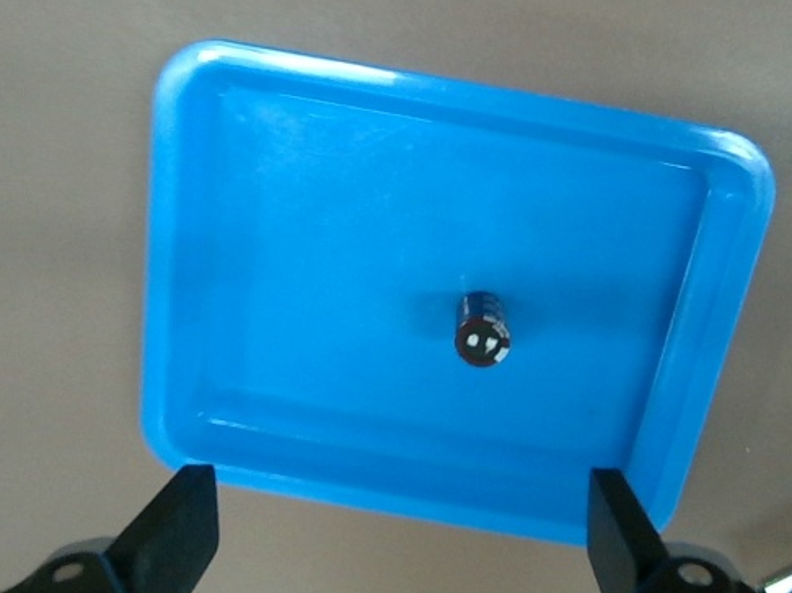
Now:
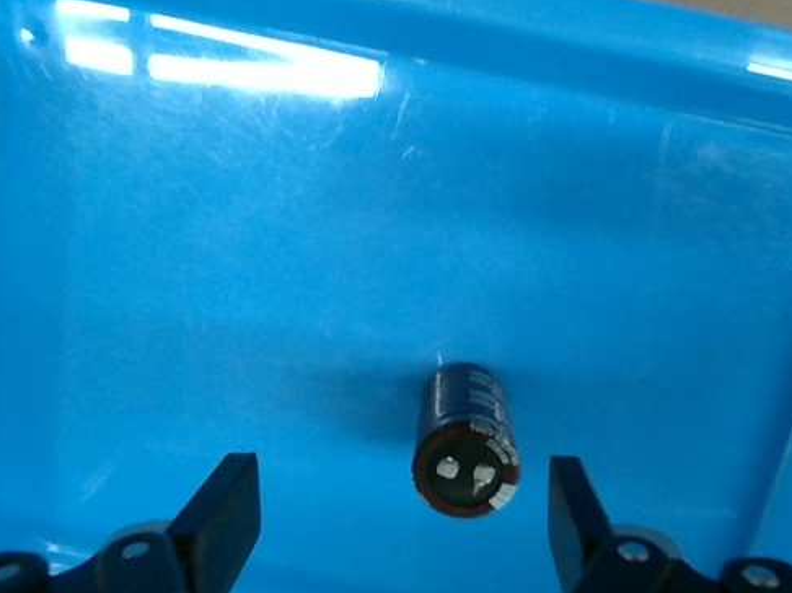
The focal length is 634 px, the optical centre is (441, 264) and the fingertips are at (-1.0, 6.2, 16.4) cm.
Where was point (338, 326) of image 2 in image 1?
[407, 269]
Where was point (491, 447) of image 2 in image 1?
[495, 329]
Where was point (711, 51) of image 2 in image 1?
[614, 124]
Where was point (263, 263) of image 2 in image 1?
[366, 232]
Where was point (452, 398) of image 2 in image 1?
[474, 307]
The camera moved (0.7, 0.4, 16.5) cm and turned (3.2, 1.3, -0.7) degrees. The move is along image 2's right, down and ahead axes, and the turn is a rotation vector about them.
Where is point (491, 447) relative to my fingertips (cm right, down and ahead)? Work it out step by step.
In image 1: (495, 329)
Lens distortion: small
With the camera's turn undone = (495, 329) rotated by (-3.2, -1.3, 0.7) degrees = (480, 365)
Shift in y = 365 - 447 = -82 px
Pixels from centre = 365 - 264 = 101 px
Depth = (focal length * move down - pixels from centre * move ahead) / shift = (634 * 0.4 - 101 * 16.5) / (-82) = (253.6 - 1666.5) / (-82) = -1412.9 / (-82) = 17.2 cm
Right of the camera = (x - centre x) * depth / focal length = (491 - 441) * 17.2 / 634 = 1.4 cm
Down from the camera = (y - centre y) * depth / focal length = (447 - 264) * 17.2 / 634 = 5.0 cm
From the fingertips = (right, down, depth) - fingertips = (1.4, 5.0, 17.2) - (-1.0, 6.2, 16.4) = (2.4, -1.2, 0.8) cm
Between the fingers? maybe
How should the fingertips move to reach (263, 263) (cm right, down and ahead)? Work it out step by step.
In image 1: (366, 232)
Lens distortion: small
With the camera's turn undone = (366, 232) rotated by (-3.2, -1.3, 0.7) degrees = (352, 266)
Shift in x = 352 - 263 = 89 px
Pixels from centre = 352 - 441 = -89 px
Depth = (focal length * move right - pixels from centre * move ahead) / shift = (634 * 0.7 - (-89) * 16.5) / 89 = (443.8 - (-1468.5)) / 89 = 1912.3 / 89 = 21.5 cm
Right of the camera = (x - centre x) * depth / focal length = (263 - 441) * 21.5 / 634 = -6.0 cm
Down from the camera = (y - centre y) * depth / focal length = (263 - 264) * 21.5 / 634 = 0.0 cm
From the fingertips = (right, down, depth) - fingertips = (-6.0, 0.0, 21.5) - (-1.0, 6.2, 16.4) = (-5.0, -6.2, 5.1) cm
Between the fingers? no
